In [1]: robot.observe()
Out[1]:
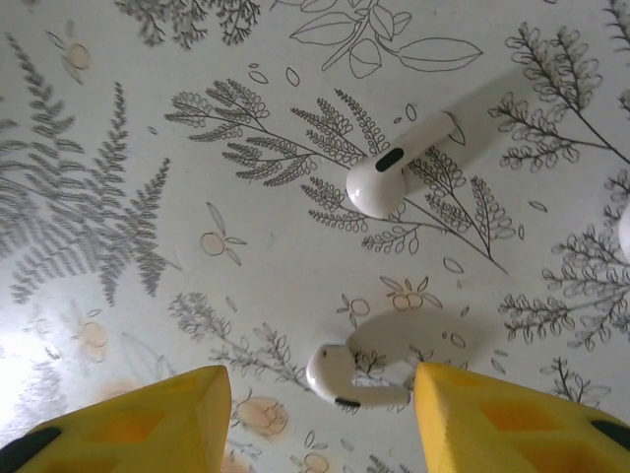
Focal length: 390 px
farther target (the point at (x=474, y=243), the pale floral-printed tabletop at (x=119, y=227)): The pale floral-printed tabletop at (x=119, y=227).
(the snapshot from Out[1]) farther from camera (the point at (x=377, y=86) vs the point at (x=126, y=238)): The point at (x=126, y=238).
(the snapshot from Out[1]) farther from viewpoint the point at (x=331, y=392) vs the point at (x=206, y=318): The point at (x=206, y=318).
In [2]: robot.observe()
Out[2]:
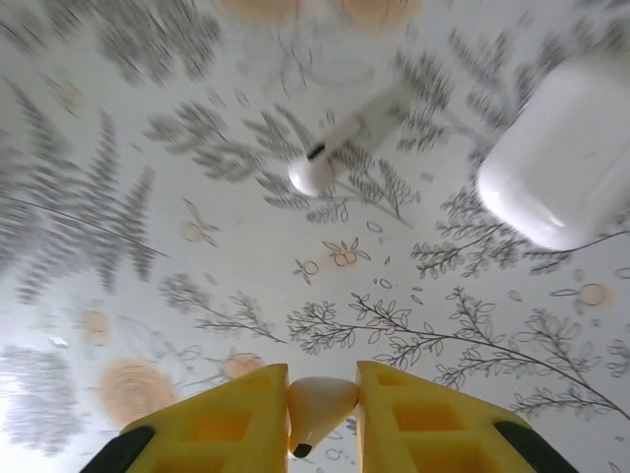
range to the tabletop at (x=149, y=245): 17 cm.
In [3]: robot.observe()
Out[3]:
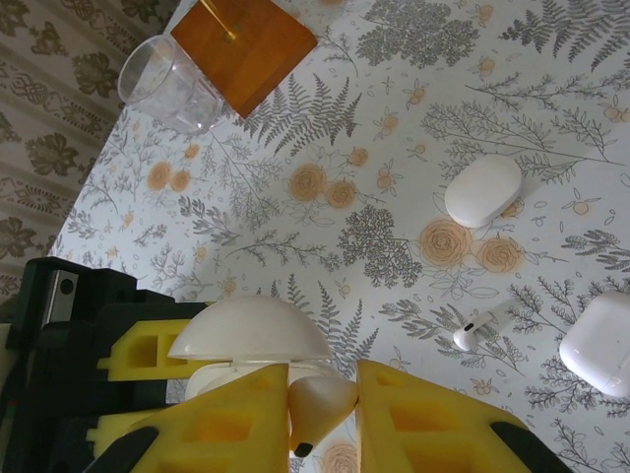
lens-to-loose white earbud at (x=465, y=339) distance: 27 cm.
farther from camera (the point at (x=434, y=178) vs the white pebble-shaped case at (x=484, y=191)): The point at (x=434, y=178).
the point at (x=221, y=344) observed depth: 10 cm.
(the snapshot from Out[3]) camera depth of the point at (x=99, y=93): 61 cm.
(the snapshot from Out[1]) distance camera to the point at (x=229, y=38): 11 cm.
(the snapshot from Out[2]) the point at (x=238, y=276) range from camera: 16 cm.
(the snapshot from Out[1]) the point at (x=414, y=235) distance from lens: 11 cm.
